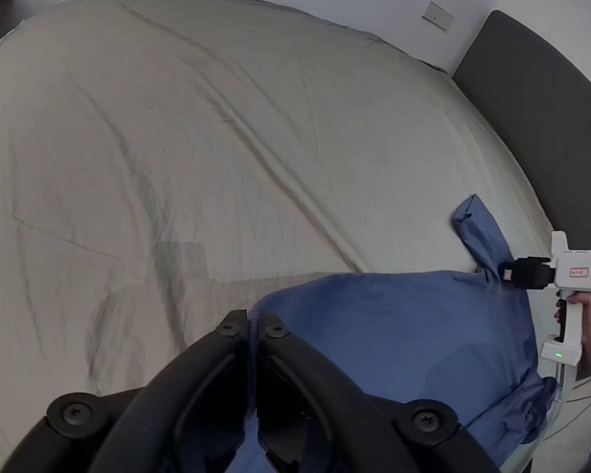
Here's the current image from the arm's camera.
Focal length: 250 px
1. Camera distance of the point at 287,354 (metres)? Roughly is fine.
Approximately 0.08 metres
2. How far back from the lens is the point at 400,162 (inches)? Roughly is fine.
Approximately 16 inches
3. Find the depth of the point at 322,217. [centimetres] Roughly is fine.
Approximately 29 centimetres
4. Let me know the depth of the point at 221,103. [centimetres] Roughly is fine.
Approximately 32 centimetres
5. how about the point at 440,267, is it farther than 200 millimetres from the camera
Yes
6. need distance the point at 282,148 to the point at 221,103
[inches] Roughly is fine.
Approximately 5 inches
